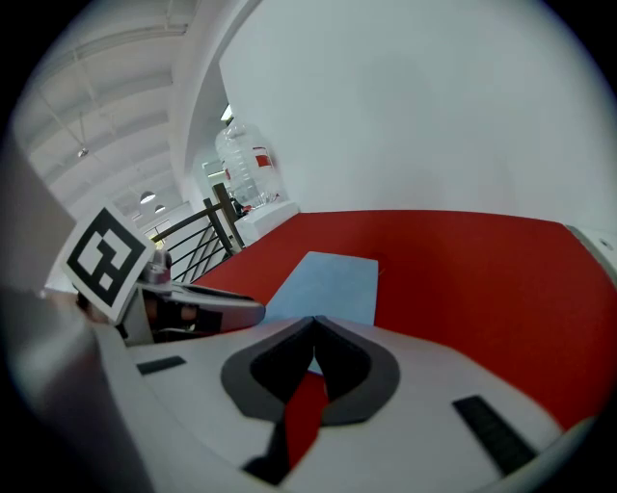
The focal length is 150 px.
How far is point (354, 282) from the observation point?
23.4 cm

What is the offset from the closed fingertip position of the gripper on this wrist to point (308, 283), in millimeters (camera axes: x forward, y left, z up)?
(140, -3, -14)

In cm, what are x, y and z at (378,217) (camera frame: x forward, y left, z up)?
(46.9, -23.0, 9.5)

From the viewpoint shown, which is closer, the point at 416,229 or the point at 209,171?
the point at 416,229

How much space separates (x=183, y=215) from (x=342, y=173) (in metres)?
6.275

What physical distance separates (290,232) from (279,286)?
0.317 meters

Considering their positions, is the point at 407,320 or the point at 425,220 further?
the point at 425,220

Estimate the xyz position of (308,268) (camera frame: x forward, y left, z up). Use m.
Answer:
(0.279, 0.006, -0.045)

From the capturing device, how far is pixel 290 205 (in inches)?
30.87

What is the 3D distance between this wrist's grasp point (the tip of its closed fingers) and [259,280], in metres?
0.279

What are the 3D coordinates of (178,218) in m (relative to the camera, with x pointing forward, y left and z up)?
(4.282, 4.926, 0.999)

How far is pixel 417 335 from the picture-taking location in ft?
0.454

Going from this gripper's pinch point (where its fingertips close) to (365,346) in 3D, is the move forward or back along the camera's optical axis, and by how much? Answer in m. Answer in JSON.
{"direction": "back", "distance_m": 0.044}

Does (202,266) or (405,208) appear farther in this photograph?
(202,266)

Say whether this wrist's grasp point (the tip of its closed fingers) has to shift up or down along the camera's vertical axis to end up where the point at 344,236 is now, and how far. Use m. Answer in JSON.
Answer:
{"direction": "up", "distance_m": 0.078}

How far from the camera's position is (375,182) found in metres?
0.480

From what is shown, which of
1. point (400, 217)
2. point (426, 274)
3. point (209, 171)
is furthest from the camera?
point (209, 171)

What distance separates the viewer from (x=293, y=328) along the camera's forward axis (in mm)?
84

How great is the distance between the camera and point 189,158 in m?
2.401

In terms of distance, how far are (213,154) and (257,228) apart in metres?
4.896

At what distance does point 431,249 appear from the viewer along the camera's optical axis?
0.254m

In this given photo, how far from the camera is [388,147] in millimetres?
388

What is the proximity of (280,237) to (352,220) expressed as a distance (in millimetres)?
289

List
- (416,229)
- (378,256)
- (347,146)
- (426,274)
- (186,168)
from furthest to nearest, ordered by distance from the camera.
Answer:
(186,168) > (347,146) > (416,229) > (378,256) > (426,274)

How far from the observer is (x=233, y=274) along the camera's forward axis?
0.422 meters

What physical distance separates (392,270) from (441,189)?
0.345 metres

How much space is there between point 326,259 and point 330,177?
438mm
